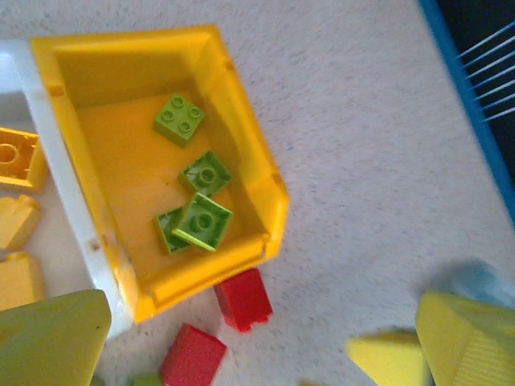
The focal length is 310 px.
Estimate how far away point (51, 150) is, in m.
0.17
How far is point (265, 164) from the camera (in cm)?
21.9
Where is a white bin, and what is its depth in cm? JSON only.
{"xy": [68, 194], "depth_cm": 16.7}
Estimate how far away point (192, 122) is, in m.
0.26
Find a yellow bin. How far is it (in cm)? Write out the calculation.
Pixel: (242, 121)
Edges: (115, 34), (221, 280)
Size in the image = sqrt((221 - 115)^2 + (280 - 34)^2) = 268 px
Real size: about 18.0 cm
Distance from the camera = focal length * real size / size in the image = 310 * 18.0 / 268 = 20.8 cm
